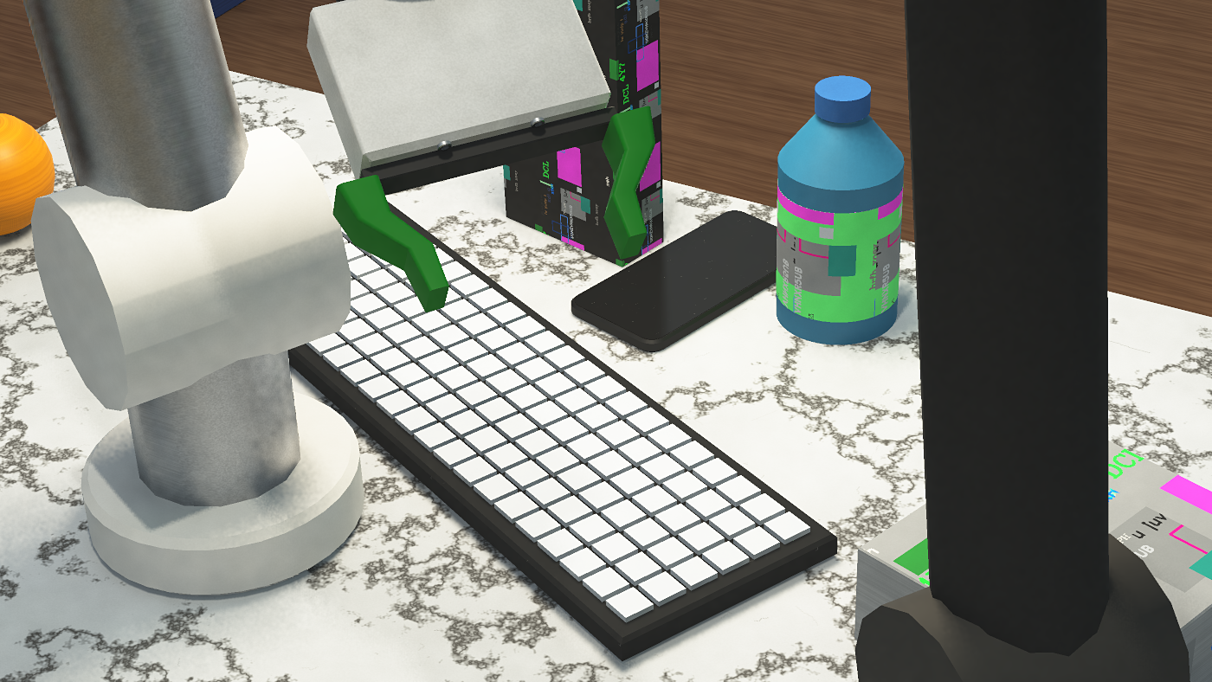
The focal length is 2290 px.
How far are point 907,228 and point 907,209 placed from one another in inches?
1.87

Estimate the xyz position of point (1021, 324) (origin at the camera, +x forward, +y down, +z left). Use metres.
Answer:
(0.751, -0.006, -0.136)

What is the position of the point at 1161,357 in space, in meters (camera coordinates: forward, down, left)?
(1.256, 0.009, -0.305)

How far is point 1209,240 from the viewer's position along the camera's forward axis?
279.4 centimetres

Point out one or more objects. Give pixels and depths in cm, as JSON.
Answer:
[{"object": "phone", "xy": [684, 282], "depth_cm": 132.1}]

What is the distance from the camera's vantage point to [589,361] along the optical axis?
4.084 feet

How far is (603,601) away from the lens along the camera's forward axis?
42.26 inches

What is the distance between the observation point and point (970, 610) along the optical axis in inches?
31.87

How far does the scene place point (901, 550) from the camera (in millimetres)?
1034

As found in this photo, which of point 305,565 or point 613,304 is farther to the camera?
point 613,304

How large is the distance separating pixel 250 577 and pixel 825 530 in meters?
0.279

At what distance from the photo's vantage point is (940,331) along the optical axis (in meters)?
0.768

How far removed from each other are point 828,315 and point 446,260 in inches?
9.01

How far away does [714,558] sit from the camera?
1093 mm

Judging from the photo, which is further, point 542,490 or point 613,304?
point 613,304

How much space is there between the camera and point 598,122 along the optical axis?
2.604 feet

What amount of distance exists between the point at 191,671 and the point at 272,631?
44mm

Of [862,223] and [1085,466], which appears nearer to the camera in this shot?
[1085,466]
